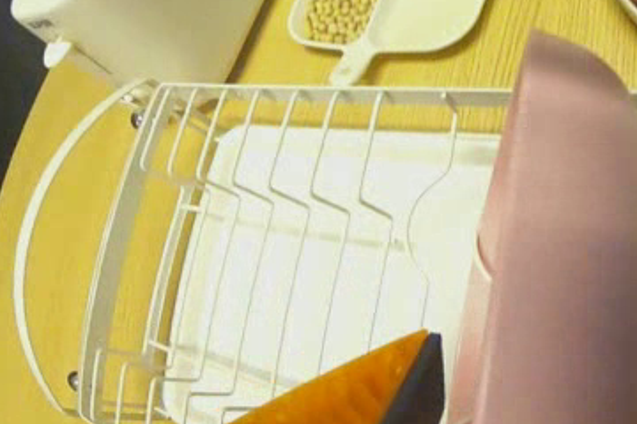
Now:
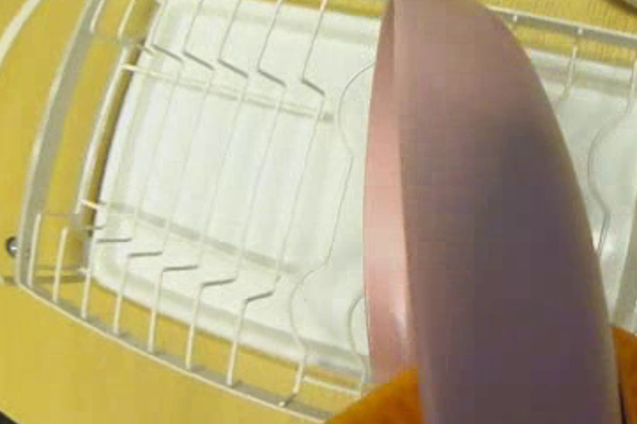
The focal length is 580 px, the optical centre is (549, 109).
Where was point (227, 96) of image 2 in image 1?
[292, 229]
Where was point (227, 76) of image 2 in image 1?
[287, 209]
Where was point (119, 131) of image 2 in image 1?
[184, 272]
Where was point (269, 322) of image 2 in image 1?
out of view
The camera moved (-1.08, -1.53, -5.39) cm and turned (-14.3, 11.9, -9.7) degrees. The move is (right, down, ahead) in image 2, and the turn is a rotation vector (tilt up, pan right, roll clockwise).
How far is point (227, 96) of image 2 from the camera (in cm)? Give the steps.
In image 1: (292, 229)
Lens distortion: too large to triangulate
Estimated depth ≈ 33.8 cm
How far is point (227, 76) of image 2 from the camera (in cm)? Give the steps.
In image 1: (287, 209)
Lens distortion: too large to triangulate
Estimated depth ≈ 34.1 cm
